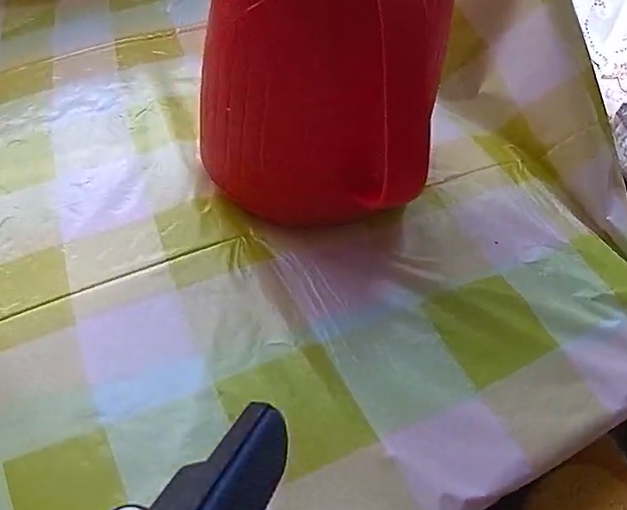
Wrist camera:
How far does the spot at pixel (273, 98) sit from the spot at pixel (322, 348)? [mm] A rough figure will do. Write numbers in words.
one hundred twenty millimetres

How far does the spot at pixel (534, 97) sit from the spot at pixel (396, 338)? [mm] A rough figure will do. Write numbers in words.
two hundred one millimetres

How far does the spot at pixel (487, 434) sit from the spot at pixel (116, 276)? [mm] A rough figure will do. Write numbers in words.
two hundred five millimetres

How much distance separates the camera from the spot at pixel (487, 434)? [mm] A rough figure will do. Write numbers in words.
two hundred thirty-nine millimetres

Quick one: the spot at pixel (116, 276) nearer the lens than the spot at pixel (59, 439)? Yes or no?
no

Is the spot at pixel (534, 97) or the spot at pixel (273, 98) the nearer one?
the spot at pixel (273, 98)

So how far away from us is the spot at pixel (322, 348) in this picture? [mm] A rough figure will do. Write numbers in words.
two hundred sixty-four millimetres

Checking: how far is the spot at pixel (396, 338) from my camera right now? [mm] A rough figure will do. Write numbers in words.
two hundred seventy millimetres

